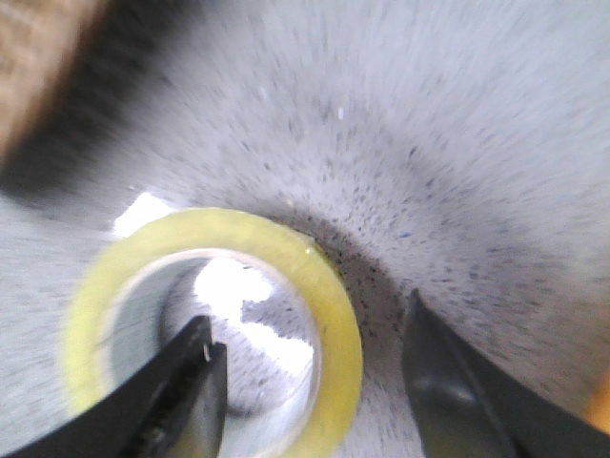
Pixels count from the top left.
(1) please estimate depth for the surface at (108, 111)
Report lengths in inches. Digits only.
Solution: 8.8
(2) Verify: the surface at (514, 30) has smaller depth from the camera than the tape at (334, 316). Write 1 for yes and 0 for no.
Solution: 0
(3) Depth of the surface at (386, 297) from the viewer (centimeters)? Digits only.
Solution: 21.4
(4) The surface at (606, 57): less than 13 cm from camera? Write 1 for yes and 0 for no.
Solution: 0
